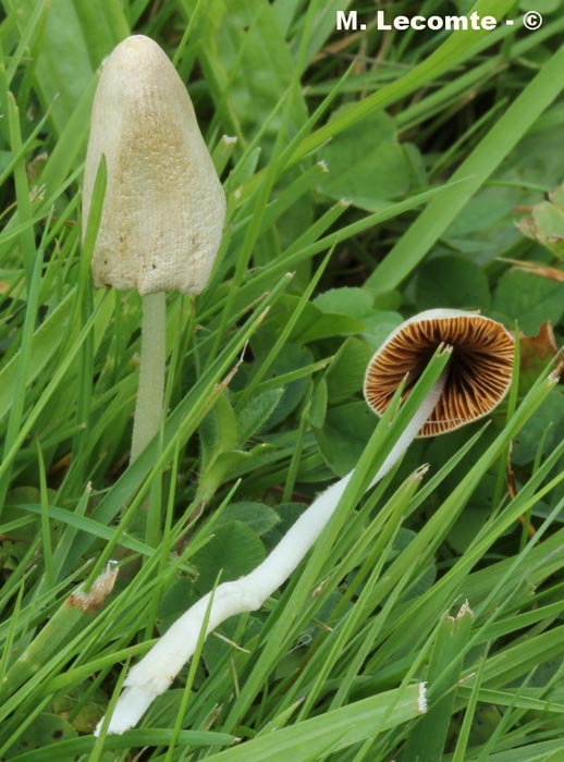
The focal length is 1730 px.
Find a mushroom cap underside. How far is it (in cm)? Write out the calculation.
Position in the image: (463, 370)
Endpoints: (366, 375), (513, 359)
Size in the image = √((513 - 366)² + (375 - 359)²) = 148 px
Actual size ≈ 2.5 cm
Distance = focal length × actual size / size in the image = 1730 × 2.5 / 148 = 29.2 cm
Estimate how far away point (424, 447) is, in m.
0.30
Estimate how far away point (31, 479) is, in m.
0.28
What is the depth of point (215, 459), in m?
0.27
